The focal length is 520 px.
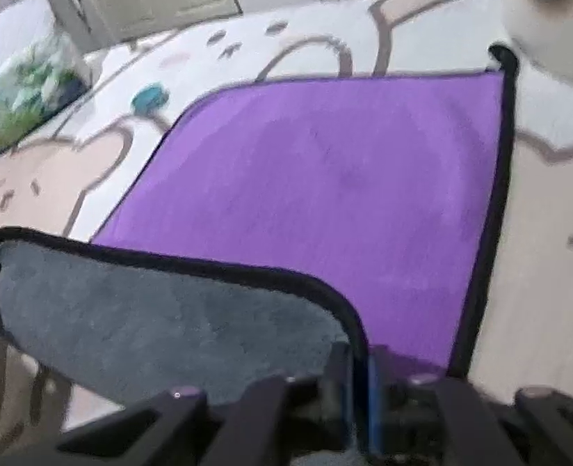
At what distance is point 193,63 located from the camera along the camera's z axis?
54.5cm

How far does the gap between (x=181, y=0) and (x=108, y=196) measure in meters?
2.36

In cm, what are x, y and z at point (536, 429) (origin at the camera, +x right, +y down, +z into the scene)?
(3.9, 3.2, 7.2)

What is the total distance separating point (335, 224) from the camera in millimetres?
302

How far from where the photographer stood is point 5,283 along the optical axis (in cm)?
27.6

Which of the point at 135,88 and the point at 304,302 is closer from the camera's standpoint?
the point at 304,302

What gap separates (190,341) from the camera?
0.639 feet

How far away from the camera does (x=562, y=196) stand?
0.26 meters

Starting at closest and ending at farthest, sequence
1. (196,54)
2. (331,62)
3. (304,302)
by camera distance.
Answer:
(304,302), (331,62), (196,54)

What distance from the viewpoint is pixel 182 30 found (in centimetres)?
63.2

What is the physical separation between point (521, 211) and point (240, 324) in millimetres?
172

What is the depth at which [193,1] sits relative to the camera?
2.42 m

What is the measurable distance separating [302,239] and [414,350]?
103mm

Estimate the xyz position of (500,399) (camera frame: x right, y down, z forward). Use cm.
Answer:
(9.1, 7.3, 20.3)

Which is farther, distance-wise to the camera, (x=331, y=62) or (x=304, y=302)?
(x=331, y=62)

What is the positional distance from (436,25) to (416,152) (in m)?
0.17

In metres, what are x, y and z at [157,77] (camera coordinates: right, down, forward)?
(-0.150, -0.174, 0.559)

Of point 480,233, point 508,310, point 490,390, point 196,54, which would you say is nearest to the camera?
point 490,390

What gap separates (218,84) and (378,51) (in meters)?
0.16

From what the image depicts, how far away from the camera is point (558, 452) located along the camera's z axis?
63 millimetres

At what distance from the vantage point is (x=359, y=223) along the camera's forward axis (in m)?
0.30

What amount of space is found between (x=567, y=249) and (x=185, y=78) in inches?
16.56

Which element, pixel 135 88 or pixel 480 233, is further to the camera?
pixel 135 88
